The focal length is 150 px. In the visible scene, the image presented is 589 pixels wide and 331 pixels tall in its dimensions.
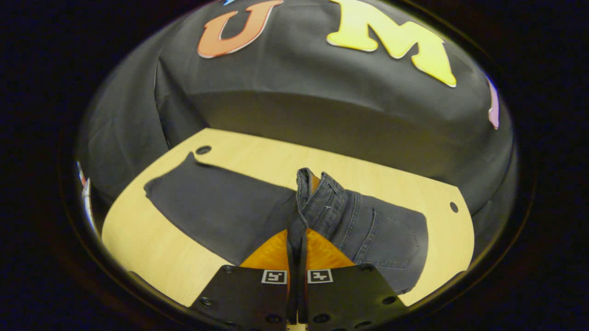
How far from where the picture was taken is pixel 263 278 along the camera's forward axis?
0.056 metres

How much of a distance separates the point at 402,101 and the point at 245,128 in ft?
1.477

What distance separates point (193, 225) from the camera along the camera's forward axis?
0.193m

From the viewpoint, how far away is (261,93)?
1.022 feet

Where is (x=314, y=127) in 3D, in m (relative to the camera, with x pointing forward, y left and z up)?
(0.370, -0.051, 0.126)

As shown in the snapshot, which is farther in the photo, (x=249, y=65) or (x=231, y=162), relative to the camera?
(x=231, y=162)

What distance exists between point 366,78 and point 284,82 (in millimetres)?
183

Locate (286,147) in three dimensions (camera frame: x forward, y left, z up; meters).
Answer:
(0.429, 0.025, 0.075)

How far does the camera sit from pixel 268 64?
249mm

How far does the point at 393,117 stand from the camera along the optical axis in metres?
0.266

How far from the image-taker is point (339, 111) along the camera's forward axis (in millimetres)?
307

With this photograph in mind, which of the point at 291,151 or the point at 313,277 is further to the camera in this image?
the point at 291,151

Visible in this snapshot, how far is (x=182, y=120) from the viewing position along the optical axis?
1.321 ft

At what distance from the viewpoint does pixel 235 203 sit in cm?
24.2

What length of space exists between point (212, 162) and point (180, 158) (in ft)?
0.429

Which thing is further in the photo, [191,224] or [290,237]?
[191,224]

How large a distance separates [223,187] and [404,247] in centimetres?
36.9

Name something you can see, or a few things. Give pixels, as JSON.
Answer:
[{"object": "waistband", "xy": [322, 193]}, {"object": "wooden table", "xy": [152, 248]}]
